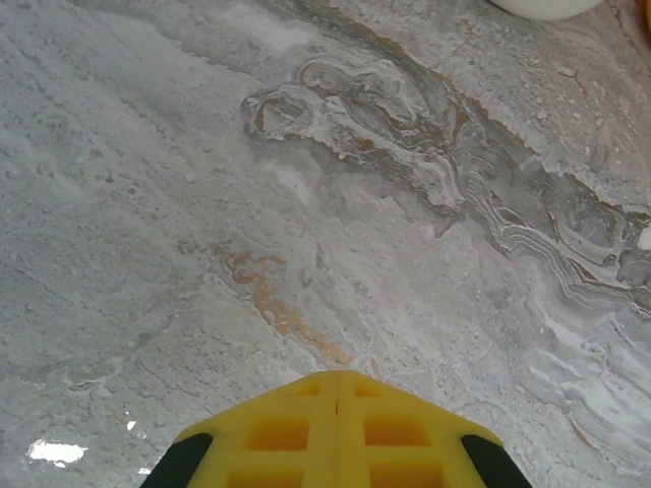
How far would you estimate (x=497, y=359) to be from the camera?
0.608 feet

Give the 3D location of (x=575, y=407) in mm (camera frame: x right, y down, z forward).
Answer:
(122, 81, 197)

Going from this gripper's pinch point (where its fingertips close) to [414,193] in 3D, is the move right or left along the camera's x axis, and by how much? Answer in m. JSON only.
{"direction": "right", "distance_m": 0.036}

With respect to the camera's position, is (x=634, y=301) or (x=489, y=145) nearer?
(x=489, y=145)

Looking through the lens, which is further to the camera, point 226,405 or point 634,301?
point 634,301

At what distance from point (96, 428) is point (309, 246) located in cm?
10.0

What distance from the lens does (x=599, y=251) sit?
20.6cm

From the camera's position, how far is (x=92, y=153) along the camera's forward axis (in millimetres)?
141

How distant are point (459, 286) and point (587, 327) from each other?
7.9 centimetres

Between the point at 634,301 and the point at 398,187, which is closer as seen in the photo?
the point at 398,187

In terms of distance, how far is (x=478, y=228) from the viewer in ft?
0.61

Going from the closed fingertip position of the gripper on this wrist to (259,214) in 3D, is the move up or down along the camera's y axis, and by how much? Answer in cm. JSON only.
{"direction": "up", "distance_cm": 4.7}

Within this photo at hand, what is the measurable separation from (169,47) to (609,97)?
0.722ft

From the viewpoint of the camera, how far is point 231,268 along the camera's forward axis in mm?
153

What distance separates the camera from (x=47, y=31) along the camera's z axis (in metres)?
0.14

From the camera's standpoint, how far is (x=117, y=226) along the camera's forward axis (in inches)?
5.61

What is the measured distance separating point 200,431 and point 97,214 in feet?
0.35

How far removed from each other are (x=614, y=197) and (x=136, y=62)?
0.24 metres

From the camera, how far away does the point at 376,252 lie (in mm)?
170

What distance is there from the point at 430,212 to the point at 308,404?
0.405 ft

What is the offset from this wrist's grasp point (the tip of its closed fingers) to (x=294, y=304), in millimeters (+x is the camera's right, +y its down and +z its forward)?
(-16, -11, 67)

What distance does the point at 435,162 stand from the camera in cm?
18.0

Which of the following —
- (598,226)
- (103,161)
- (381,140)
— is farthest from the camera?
(598,226)

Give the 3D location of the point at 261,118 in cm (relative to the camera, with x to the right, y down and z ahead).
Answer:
(-2.7, -5.0, 15.9)

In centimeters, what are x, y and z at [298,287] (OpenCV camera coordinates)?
(-1.3, 1.7, 16.0)

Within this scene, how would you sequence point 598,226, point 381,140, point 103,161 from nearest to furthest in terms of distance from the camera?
point 103,161
point 381,140
point 598,226

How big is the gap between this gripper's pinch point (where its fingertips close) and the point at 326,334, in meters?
0.07
